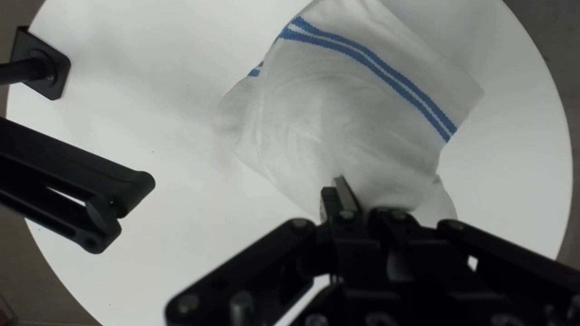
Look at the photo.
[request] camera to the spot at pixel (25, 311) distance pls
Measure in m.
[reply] 1.920 m
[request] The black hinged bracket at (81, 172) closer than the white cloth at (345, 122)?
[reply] No
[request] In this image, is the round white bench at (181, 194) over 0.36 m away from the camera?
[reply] Yes
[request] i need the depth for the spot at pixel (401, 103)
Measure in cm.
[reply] 17.9 cm
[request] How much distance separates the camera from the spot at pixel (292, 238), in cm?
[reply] 11.3 cm
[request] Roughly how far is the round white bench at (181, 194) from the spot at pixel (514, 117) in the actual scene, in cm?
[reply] 49.4 cm
